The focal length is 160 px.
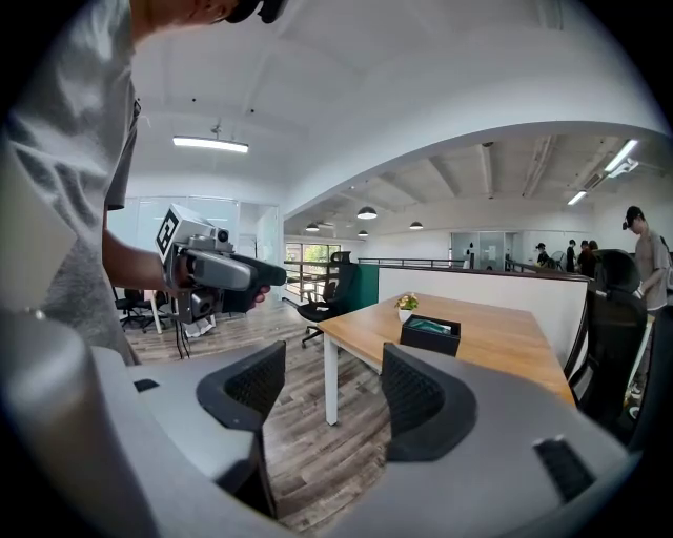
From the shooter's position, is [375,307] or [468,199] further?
[468,199]

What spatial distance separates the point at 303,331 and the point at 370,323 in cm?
173.7

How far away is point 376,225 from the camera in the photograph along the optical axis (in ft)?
24.47

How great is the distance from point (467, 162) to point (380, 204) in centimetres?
338.9

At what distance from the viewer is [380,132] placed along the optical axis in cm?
159.6

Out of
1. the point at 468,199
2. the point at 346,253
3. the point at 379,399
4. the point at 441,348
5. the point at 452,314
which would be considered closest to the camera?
the point at 441,348

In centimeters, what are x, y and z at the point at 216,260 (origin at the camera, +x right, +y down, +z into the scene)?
(-13.3, -0.5, 14.8)

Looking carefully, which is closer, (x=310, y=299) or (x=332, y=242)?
(x=310, y=299)

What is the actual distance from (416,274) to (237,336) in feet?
7.93

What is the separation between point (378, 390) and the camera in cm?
111.8

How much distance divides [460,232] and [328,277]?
5840 millimetres

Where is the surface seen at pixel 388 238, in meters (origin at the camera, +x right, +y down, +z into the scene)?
(2.397, -1.264, 7.313)

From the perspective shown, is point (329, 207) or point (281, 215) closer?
point (281, 215)

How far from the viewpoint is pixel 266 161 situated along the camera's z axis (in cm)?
323.1

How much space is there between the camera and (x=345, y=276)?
204.5 cm

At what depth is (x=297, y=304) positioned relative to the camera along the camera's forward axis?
134.68 inches

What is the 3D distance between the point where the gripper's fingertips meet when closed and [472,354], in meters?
0.66

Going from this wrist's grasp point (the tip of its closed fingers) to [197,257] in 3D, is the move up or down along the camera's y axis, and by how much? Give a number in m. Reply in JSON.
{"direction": "up", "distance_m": 0.061}

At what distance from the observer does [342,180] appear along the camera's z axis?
2155 mm

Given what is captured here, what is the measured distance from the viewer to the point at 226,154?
2480 millimetres

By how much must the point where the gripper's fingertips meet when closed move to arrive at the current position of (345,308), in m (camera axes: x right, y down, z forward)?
(0.096, 0.491, 1.807)

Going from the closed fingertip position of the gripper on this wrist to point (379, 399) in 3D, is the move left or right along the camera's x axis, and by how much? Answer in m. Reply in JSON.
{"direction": "right", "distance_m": 0.332}

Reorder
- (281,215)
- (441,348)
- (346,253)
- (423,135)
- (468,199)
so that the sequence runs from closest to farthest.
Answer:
(441,348) < (423,135) < (346,253) < (281,215) < (468,199)

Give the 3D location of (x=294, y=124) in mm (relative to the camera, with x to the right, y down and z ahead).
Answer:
(-800, -2590, 2311)

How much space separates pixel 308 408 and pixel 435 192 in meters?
6.68

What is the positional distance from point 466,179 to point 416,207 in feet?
7.78

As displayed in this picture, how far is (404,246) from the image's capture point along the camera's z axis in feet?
22.00
